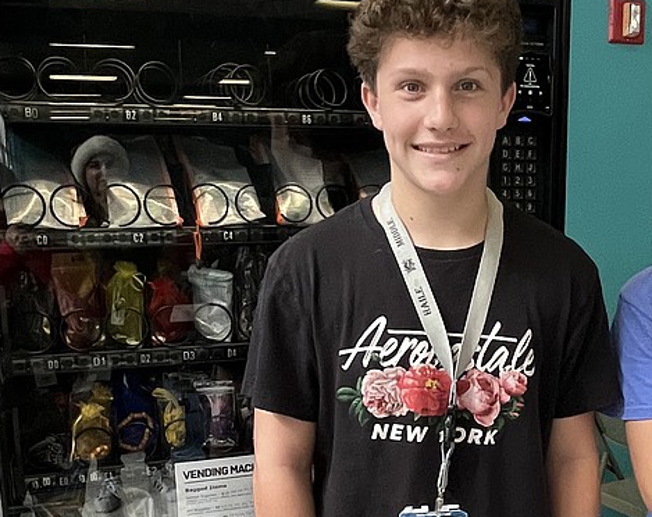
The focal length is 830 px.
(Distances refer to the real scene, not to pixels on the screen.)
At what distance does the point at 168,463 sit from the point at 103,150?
0.58 m

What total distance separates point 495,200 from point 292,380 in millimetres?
410

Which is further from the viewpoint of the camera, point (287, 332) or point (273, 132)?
point (273, 132)

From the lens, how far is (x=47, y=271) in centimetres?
156

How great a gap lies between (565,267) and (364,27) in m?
0.45

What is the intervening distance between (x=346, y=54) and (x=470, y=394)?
71 cm

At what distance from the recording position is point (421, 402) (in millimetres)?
1118

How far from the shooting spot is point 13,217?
1.41m

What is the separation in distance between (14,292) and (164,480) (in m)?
0.43

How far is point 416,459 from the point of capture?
1.15m

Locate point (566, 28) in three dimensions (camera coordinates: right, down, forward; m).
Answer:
(0.44, -0.42, 1.48)

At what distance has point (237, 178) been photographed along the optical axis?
5.23 ft

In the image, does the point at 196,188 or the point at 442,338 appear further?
the point at 196,188

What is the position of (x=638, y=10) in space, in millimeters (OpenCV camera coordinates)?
(1037, -820, 2657)

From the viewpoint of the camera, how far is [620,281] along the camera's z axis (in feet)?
9.31

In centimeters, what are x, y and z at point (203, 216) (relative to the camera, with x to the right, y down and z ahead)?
(-21, -7, 152)

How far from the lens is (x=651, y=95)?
2.76m

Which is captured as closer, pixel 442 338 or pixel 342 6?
pixel 442 338

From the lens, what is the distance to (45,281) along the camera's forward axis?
1.55 metres

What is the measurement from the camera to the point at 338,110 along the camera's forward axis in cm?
150

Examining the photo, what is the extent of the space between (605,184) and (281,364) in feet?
6.38
